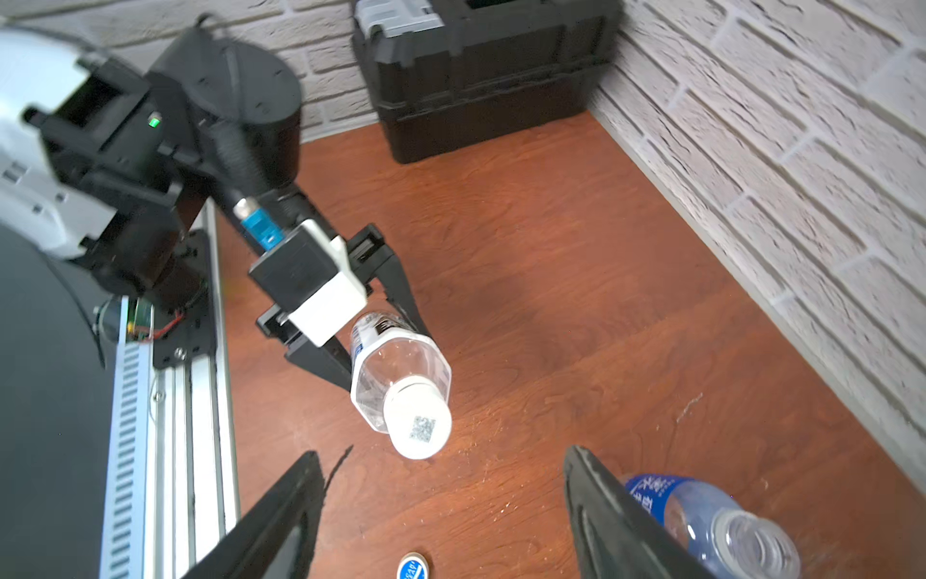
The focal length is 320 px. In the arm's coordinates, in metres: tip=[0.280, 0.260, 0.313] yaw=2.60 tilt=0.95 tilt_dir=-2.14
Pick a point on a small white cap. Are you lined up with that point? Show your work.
Small white cap: pixel (419, 426)
Spot straight below the gripper: (437, 469)
Error right in the image ~ -0.011 m
Error up in the image ~ 0.017 m
Image right, in the arm's axes = (cos(yaw), sin(yaw)) = (cos(2.60), sin(2.60)) = (-0.857, 0.516)
Image up, in the arm's axes = (-sin(yaw), cos(yaw)) = (-0.516, -0.857)
Move = error right * image right + error up * image up = -0.011 * (-0.857, 0.516) + 0.017 * (-0.516, -0.857) = (0.001, -0.020) m
Target = tip + move = (0.280, 0.260) + (0.001, -0.020) = (0.281, 0.240) m
Length of the move = sqrt(0.001**2 + (-0.020)**2) = 0.02002 m
Lined up (within 0.02 m)? 0.02002 >= 0.02, so no
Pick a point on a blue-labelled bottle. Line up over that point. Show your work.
Blue-labelled bottle: pixel (702, 515)
Spot straight below the gripper: (437, 469)
Error right in the image ~ 0.164 m
Error up in the image ~ -0.023 m
Image right, in the arm's axes = (cos(yaw), sin(yaw)) = (cos(2.60), sin(2.60)) = (-0.857, 0.516)
Image up, in the arm's axes = (-sin(yaw), cos(yaw)) = (-0.516, -0.857)
Move = error right * image right + error up * image up = 0.164 * (-0.857, 0.516) + (-0.023) * (-0.516, -0.857) = (-0.129, 0.104) m
Target = tip + move = (0.280, 0.260) + (-0.129, 0.104) = (0.151, 0.364) m
Length of the move = sqrt((-0.129)**2 + 0.104**2) = 0.166 m
Lined up to begin with (within 0.02 m)? 0.166 >= 0.02, so no
